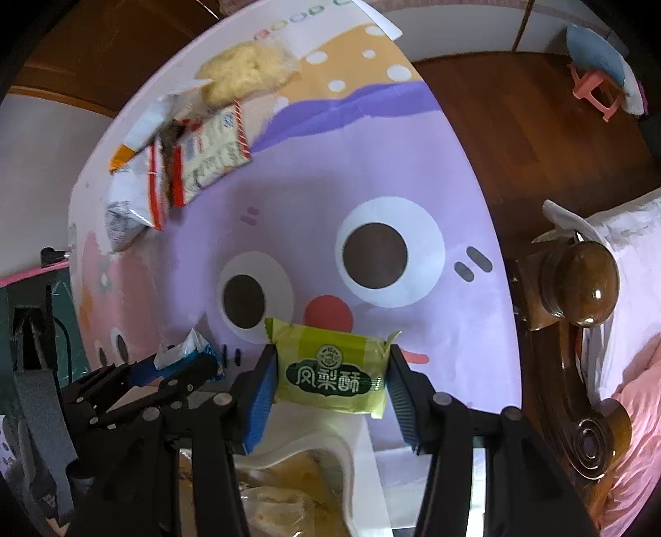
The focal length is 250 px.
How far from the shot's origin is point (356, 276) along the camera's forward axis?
0.502 ft

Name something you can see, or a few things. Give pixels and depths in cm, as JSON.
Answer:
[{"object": "yellow-green pastry packet", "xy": [333, 372], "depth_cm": 10.5}, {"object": "white bin", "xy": [326, 448], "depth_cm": 9.6}, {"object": "cloth", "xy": [314, 198], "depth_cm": 15.6}]

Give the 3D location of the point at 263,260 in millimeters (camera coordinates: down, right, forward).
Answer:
(-16, -47, 170)

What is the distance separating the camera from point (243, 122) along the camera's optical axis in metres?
0.167

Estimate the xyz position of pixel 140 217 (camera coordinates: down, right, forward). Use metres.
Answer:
(-0.050, -0.143, 0.145)

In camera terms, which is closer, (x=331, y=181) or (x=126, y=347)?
(x=331, y=181)

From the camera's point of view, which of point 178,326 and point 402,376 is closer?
point 402,376

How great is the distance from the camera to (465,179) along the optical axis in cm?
12.9

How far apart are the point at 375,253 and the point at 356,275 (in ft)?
0.057

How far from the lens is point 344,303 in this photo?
0.157 metres

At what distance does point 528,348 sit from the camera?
64.3cm

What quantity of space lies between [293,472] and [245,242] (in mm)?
175

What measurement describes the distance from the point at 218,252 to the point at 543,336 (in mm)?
940

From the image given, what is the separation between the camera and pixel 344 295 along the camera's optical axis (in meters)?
0.156

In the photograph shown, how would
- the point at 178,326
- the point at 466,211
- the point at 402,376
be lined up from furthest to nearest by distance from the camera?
the point at 178,326
the point at 466,211
the point at 402,376

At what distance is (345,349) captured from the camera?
0.104m

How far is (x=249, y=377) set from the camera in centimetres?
9.4

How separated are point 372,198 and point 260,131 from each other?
104 mm
